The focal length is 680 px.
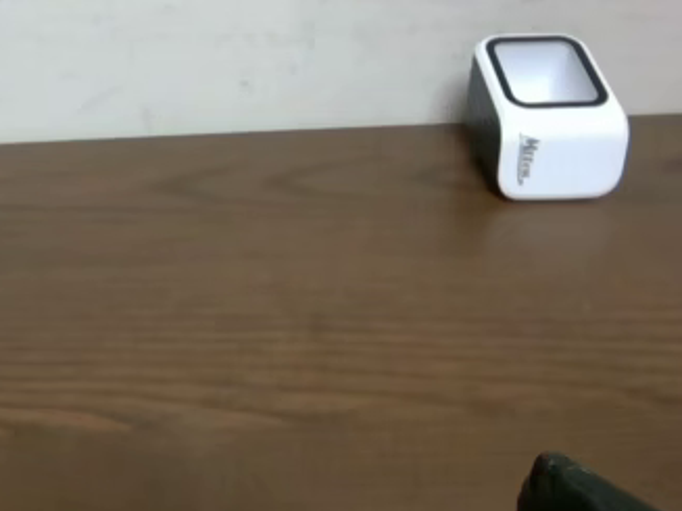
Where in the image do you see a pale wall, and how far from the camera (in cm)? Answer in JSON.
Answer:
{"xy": [172, 1], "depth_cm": 53.3}

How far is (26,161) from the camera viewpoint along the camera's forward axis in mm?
541

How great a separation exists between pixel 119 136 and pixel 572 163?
0.366 meters

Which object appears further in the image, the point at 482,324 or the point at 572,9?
the point at 572,9

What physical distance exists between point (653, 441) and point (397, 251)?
181 millimetres

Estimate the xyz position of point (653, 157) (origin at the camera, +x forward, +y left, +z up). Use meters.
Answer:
(0.592, -0.245, 0.079)

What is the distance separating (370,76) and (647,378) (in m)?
0.338

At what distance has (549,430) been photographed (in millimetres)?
333

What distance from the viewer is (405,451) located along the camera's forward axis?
31.5cm

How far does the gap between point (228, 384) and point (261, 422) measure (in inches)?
1.21

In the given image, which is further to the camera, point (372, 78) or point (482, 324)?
point (372, 78)

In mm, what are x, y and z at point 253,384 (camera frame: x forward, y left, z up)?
(342, 45, -66)

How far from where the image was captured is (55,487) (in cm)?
27.9

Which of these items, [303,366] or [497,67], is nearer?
[303,366]

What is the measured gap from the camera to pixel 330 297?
1.336 feet

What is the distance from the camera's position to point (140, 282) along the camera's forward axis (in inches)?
16.04

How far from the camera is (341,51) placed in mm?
580

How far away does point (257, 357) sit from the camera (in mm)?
359
